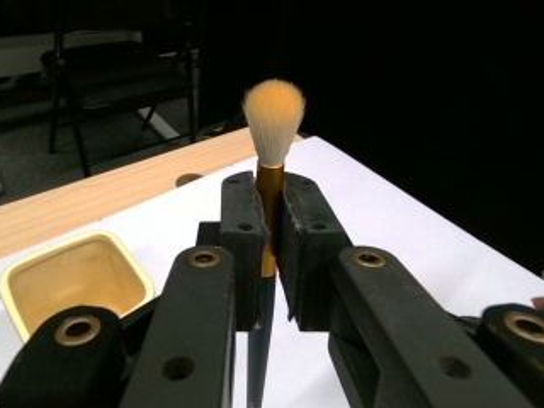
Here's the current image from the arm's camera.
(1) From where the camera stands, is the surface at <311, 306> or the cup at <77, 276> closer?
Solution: The surface at <311, 306> sits closer.
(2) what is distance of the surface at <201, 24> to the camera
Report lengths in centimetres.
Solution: 125.0 centimetres or so.
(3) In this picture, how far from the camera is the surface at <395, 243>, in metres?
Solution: It's roughly 0.486 metres from the lens.
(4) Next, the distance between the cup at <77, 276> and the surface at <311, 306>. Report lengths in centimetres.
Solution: They're about 25.0 centimetres apart.
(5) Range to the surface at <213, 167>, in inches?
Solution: About 22.2 inches.
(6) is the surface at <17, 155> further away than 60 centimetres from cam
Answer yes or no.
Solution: yes
